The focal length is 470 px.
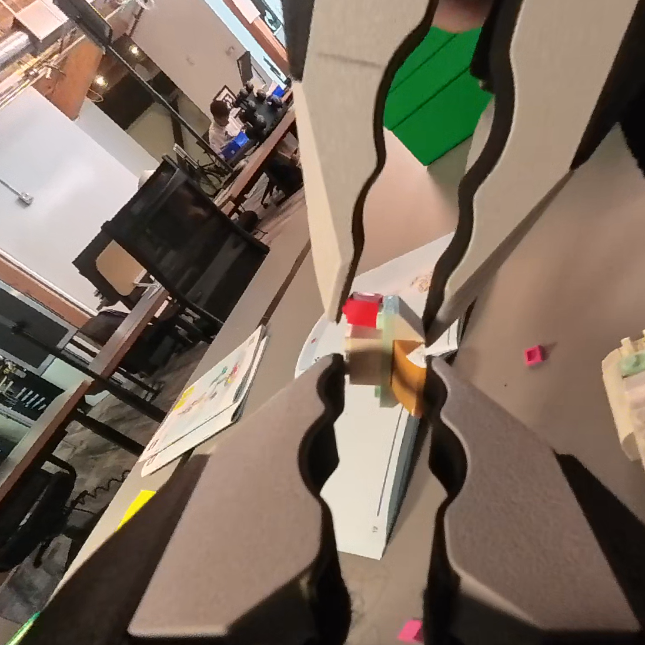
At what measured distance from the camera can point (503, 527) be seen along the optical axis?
70 millimetres

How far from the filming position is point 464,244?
135 mm

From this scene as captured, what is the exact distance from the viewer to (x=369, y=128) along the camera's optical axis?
0.126 meters

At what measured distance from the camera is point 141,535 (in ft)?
0.250

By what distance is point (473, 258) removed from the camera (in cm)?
13.3

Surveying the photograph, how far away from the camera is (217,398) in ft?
1.685

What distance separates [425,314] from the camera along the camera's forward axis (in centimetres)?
15.0

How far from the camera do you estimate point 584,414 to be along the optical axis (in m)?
0.172

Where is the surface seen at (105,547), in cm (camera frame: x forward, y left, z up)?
(7.5, 3.3, -3.6)

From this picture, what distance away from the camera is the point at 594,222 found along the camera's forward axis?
24.9 centimetres

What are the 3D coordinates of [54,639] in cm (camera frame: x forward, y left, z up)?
(6.1, 3.5, -4.2)
